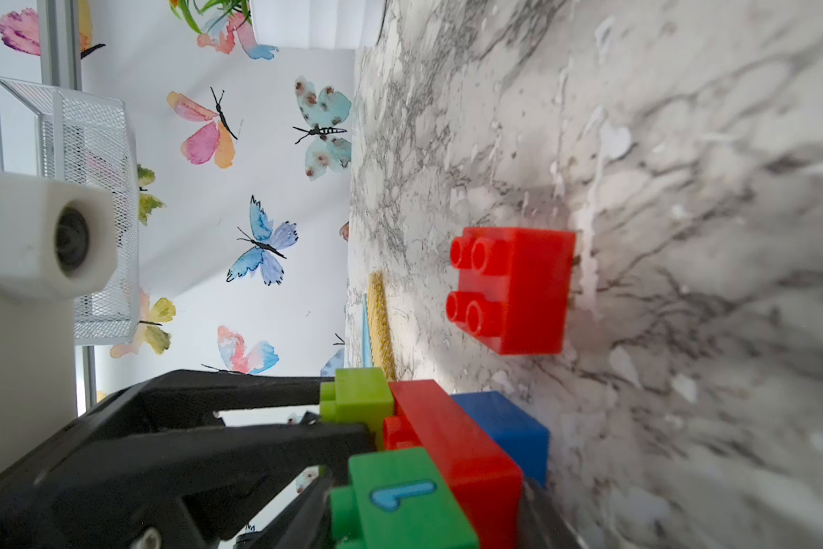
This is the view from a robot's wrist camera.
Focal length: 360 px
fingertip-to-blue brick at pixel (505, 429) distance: 31 millimeters
